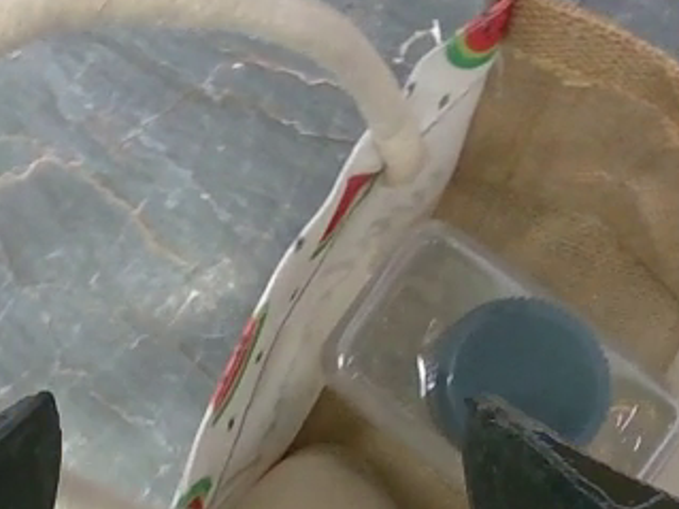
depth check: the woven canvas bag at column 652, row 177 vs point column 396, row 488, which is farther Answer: point column 396, row 488
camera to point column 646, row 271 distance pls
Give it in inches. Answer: 13.6 inches
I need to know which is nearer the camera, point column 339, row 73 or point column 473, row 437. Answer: point column 473, row 437
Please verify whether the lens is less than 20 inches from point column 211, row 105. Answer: yes
